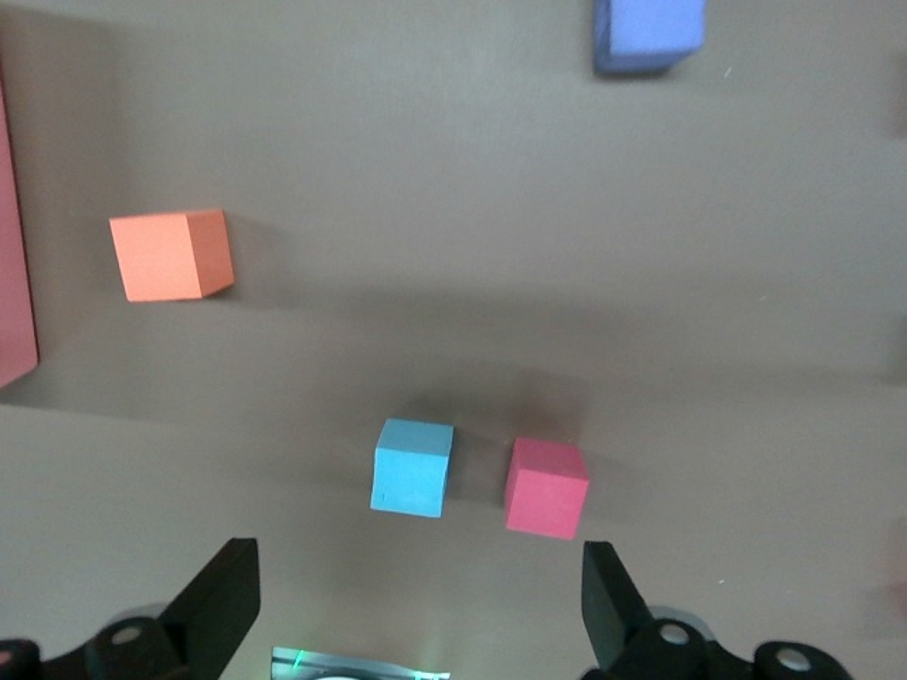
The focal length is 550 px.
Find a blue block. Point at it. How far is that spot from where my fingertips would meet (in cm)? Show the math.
Where the fingertips would meet: at (423, 553), depth ~ 16.4 cm
Blue block: at (414, 449), depth ~ 45.7 cm
Forward = object depth - fingertip depth = 45.7 - 16.4 = 29.3 cm
Right of the fingertips ~ -2.6 cm
Down from the fingertips ~ 2.4 cm
Distance = sqrt(forward**2 + right**2 + down**2) = sqrt(29.3**2 + (-2.6)**2 + 2.4**2) = 29.5 cm
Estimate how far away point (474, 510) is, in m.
0.53
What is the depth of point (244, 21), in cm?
41.4
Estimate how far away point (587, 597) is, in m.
0.14
